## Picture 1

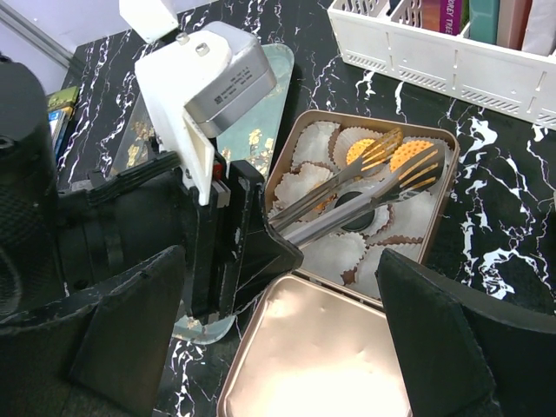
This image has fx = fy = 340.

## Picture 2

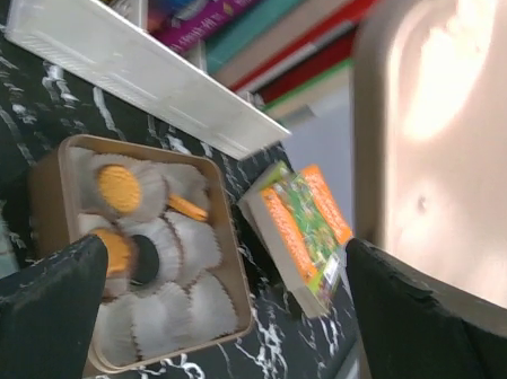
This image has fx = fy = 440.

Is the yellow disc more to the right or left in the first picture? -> right
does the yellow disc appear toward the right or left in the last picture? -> left
